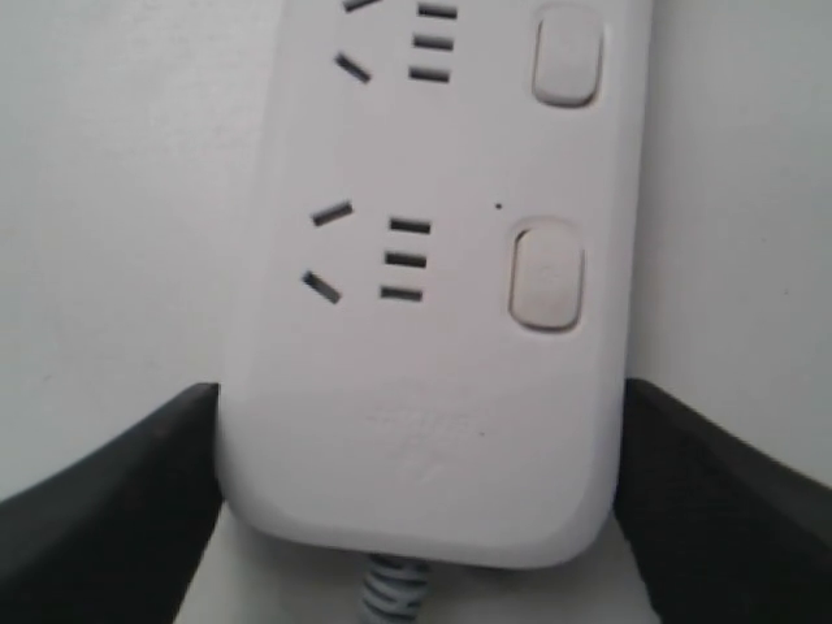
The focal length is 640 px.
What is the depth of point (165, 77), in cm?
15.1
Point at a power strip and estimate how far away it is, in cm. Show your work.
Position in the image: (423, 384)
Edge pixels: (247, 258), (628, 287)
Apparent size = √((628 − 247)² + (287 − 258)²) = 382 px
Real size ≈ 6.8 cm
Distance from the camera = focal length × real size / apparent size = 640 × 6.8 / 382 = 11.4 cm
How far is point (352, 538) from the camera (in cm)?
10.5
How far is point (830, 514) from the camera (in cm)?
7.3
